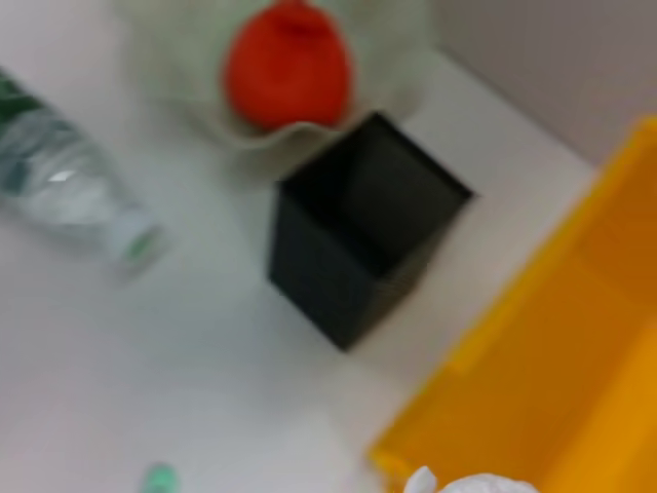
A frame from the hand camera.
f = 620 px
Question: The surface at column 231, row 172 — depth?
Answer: It's 425 millimetres away.

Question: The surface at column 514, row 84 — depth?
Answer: It's 475 millimetres away.

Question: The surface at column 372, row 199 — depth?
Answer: It's 373 millimetres away.

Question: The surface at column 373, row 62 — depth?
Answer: It's 463 millimetres away.

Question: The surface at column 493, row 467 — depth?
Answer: It's 359 millimetres away.

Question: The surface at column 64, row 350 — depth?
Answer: It's 356 millimetres away.

